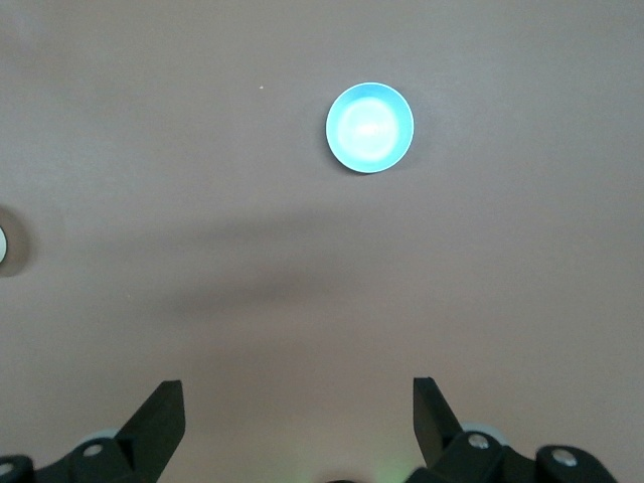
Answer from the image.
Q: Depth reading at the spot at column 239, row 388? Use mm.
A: 667 mm
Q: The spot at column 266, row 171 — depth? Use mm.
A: 589 mm
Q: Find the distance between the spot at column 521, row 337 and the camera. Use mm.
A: 627 mm
